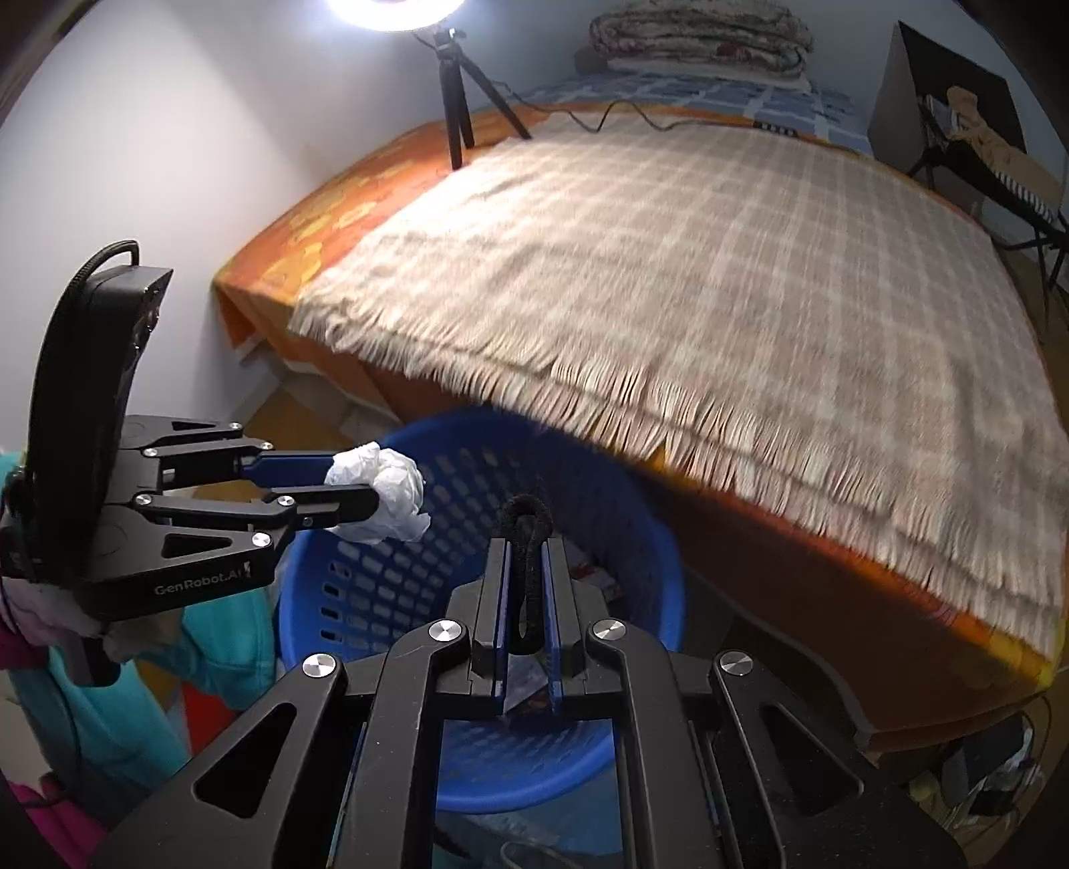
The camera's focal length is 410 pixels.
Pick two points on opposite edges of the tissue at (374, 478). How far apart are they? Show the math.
Real size ~ 4.8 cm
Edge pixels: (371, 442), (381, 541)
Size in the image = sqrt((381 - 371)**2 + (541 - 442)**2) = 100 px
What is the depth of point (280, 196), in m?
0.63
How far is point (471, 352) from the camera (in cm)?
22.9
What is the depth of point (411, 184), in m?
0.46
